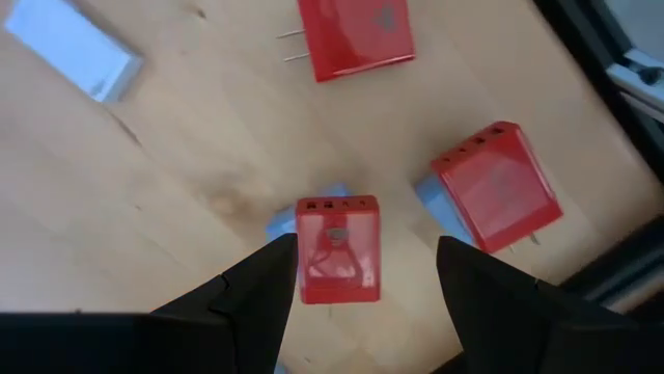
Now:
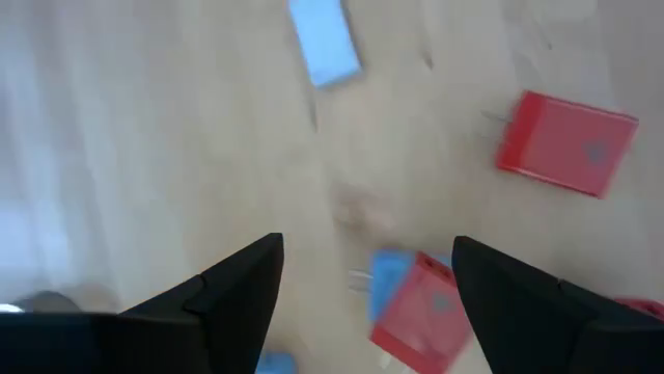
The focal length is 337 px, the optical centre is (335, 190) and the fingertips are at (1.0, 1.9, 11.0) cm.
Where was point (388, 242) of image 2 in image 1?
[277, 206]
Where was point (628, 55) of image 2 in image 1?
out of view
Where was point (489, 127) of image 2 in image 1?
[293, 46]
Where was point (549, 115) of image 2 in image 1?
[335, 2]
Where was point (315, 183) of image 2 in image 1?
[178, 195]
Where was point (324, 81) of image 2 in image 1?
[106, 92]
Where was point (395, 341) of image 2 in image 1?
[327, 291]
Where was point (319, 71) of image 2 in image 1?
[96, 83]
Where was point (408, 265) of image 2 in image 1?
[295, 218]
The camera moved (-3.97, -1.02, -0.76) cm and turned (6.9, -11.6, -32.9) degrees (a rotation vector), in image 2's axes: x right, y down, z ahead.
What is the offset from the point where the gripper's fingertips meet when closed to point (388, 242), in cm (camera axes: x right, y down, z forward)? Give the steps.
In image 1: (277, 206)
Lens distortion: small
Without the rotation = (277, 206) rotated by (-6.9, 11.6, 32.9) degrees = (331, 229)
Disparity in x = 331 - 388 = -57 px
Pixels from centre = 331 - 335 = -4 px
Depth = (focal length * move right - pixels from centre * move ahead) / disparity = (337 * (-3.97) - (-4) * (-0.76)) / (-57) = (-1337.89 - 3.04) / (-57) = -1340.93 / (-57) = 23.5 cm
Right of the camera = (x - centre x) * depth / focal length = (388 - 335) * 23.5 / 337 = 3.7 cm
Down from the camera = (y - centre y) * depth / focal length = (242 - 190) * 23.5 / 337 = 3.6 cm
Offset = (right, down, depth) - fingertips = (3.7, 3.6, 23.5) - (1.0, 1.9, 11.0) = (2.7, 1.7, 12.5) cm
Between the fingers? no
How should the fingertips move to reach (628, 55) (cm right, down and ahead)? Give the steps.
In image 1: out of view, so can't triangulate
Depth by eye: about 19.3 cm
Right of the camera: about 17.0 cm
Down from the camera: about -7.8 cm
Offset = (right, down, depth) - fingertips = (17.0, -7.8, 19.3) - (1.0, 1.9, 11.0) = (16.0, -9.7, 8.3) cm
Between the fingers? no
